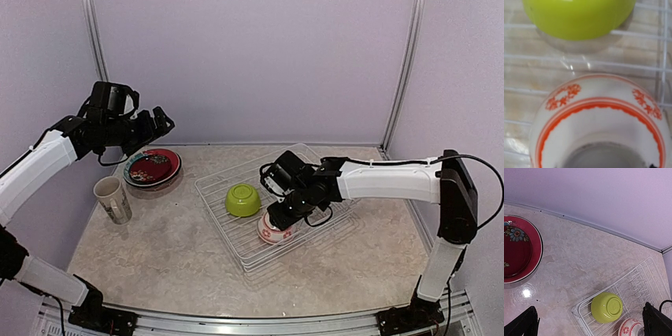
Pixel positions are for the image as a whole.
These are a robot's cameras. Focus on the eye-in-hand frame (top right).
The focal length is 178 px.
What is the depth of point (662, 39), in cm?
18.5
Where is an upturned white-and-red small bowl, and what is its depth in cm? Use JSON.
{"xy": [601, 112], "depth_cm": 9.7}
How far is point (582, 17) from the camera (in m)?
0.123
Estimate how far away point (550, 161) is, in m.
0.093
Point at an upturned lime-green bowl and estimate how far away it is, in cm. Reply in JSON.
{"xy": [576, 17], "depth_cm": 12.3}
